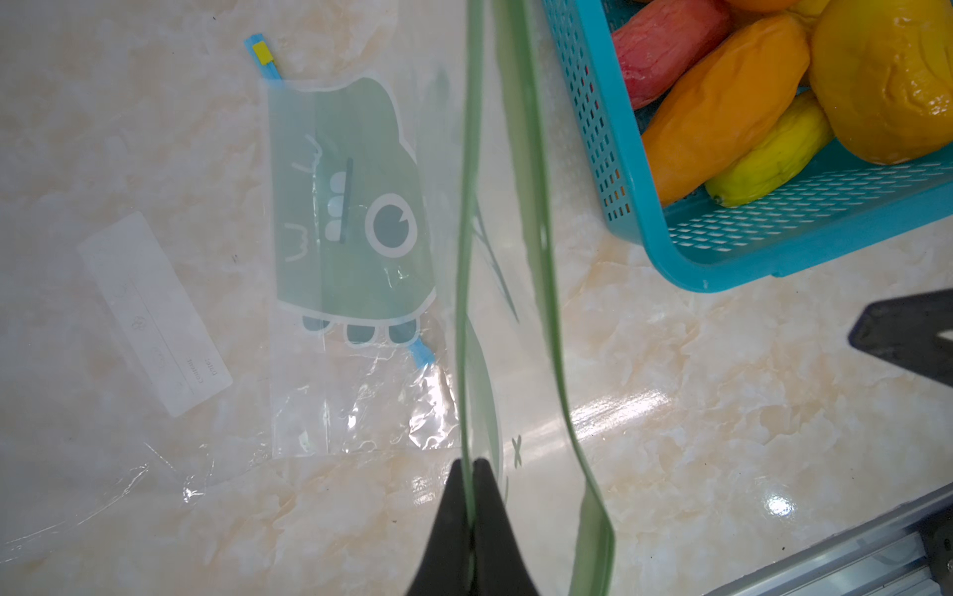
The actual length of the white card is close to 13.6 centimeters.
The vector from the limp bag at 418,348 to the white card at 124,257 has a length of 22.3 centimeters.
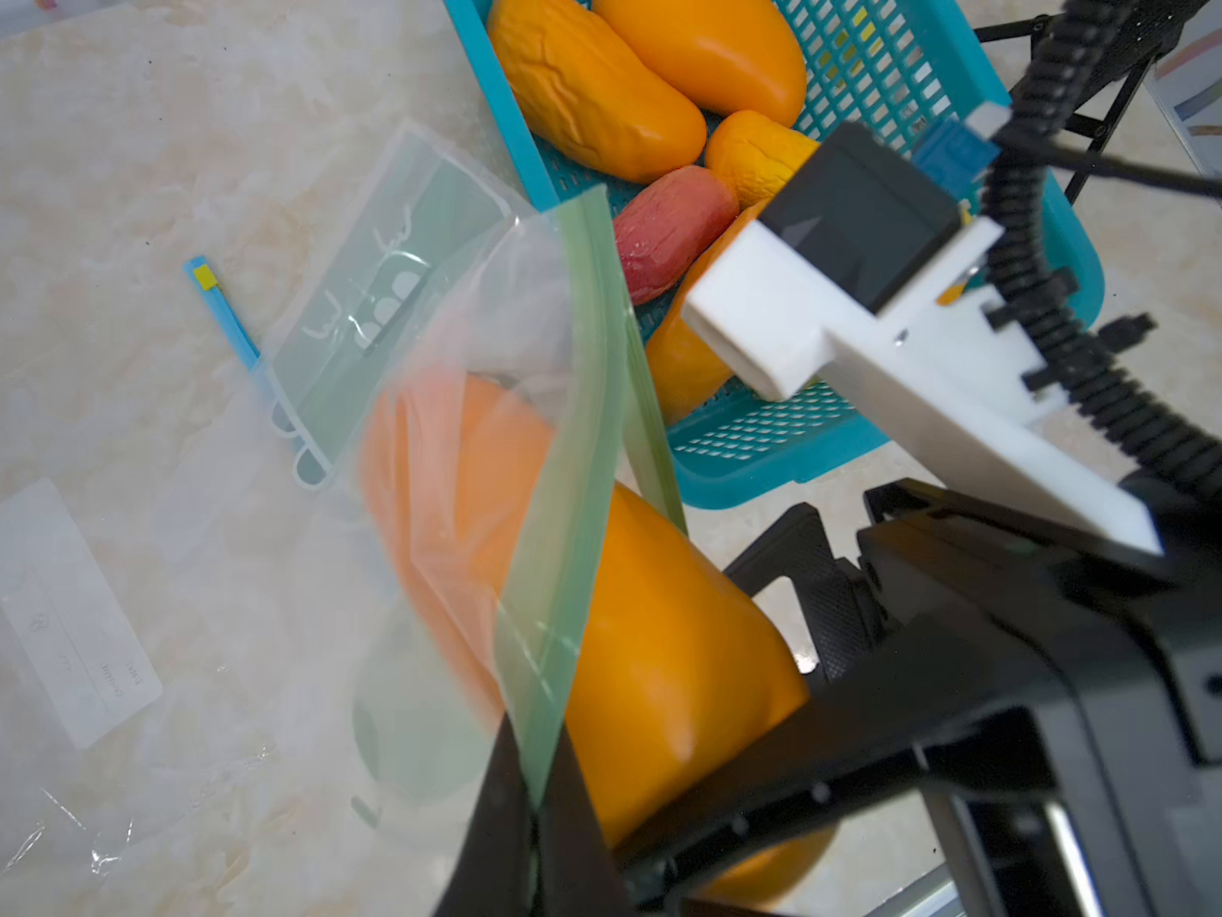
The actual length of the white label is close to 13.7 centimeters.
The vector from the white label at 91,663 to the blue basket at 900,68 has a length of 55.8 centimeters.
